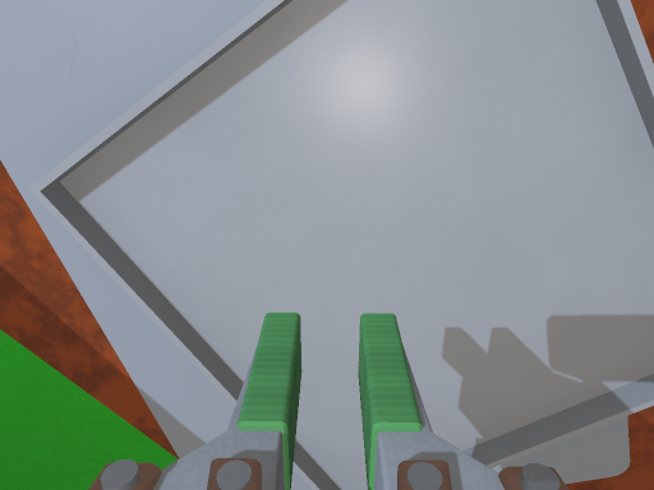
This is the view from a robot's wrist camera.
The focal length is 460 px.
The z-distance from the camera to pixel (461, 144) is 18.7 cm.
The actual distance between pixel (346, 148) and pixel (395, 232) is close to 4.3 cm.
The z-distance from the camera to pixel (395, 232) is 20.4 cm.
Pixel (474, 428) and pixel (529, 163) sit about 14.6 cm from each other.
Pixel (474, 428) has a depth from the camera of 24.9 cm.
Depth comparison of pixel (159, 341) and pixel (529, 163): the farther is pixel (159, 341).
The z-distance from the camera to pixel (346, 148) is 19.0 cm.
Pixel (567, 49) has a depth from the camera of 17.0 cm.
